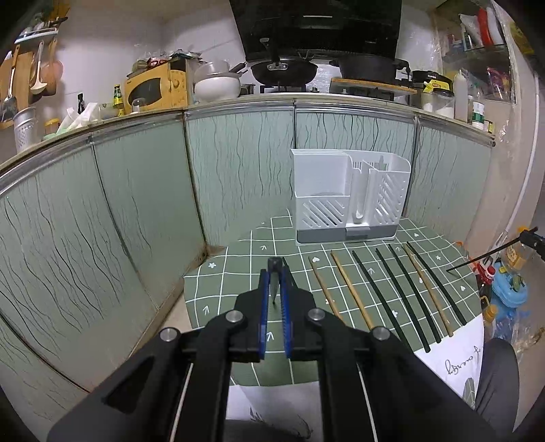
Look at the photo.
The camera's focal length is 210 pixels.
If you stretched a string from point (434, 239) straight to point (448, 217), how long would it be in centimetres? 43.8 cm.
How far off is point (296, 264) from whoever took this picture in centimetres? 38.2 cm.
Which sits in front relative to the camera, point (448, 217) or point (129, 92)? Point (448, 217).
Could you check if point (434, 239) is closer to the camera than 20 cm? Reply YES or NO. NO.
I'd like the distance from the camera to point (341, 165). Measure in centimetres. 36.3 cm.
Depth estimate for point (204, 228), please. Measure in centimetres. 101.1 cm.
